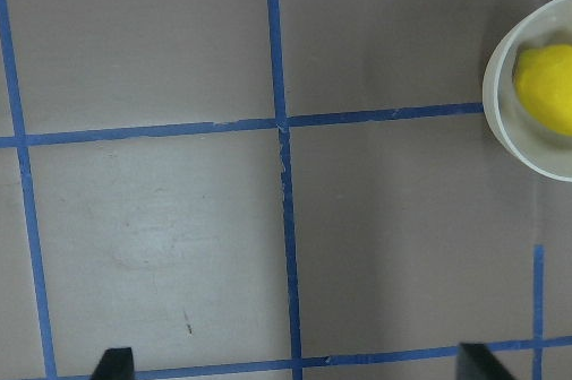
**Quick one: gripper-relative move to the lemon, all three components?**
right by 24 cm; up by 10 cm; forward by 28 cm

